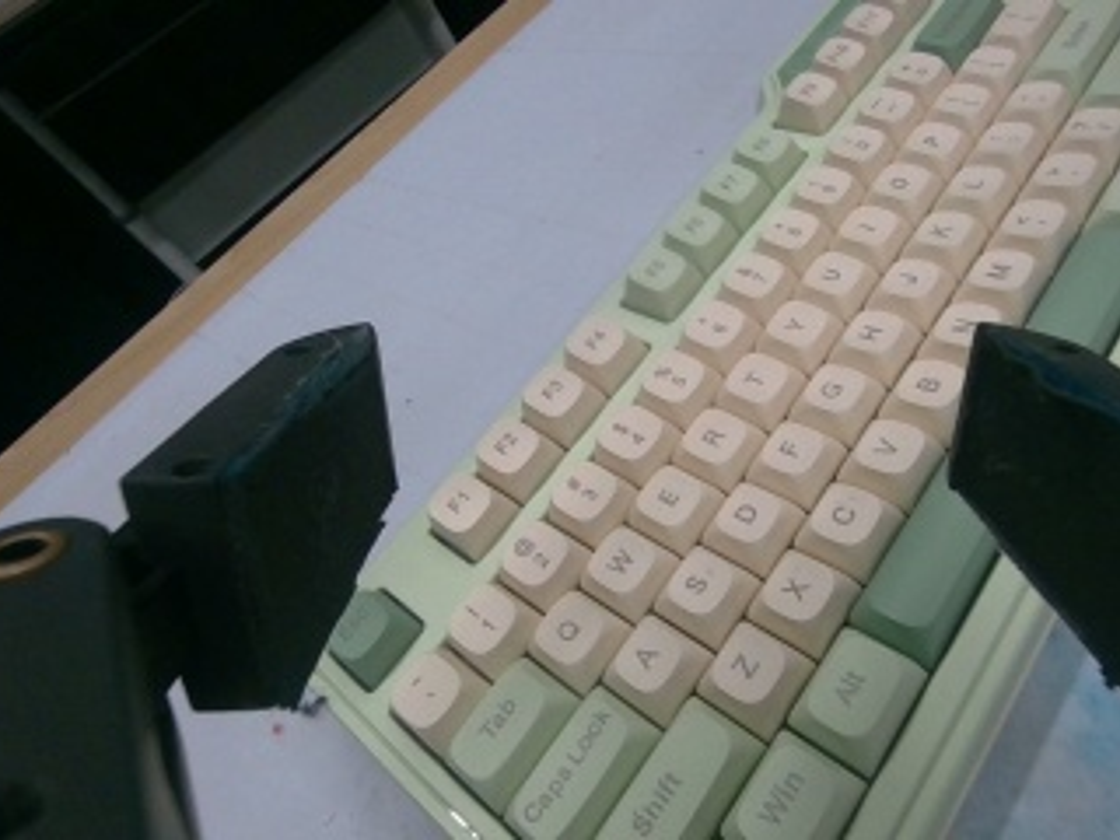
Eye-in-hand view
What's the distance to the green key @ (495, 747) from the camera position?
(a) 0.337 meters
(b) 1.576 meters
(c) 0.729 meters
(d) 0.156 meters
d
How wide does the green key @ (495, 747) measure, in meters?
0.017 meters
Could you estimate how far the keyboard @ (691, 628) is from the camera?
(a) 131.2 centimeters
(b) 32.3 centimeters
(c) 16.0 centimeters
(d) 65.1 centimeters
c
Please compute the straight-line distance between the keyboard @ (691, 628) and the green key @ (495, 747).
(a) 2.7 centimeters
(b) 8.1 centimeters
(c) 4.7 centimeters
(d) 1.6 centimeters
c
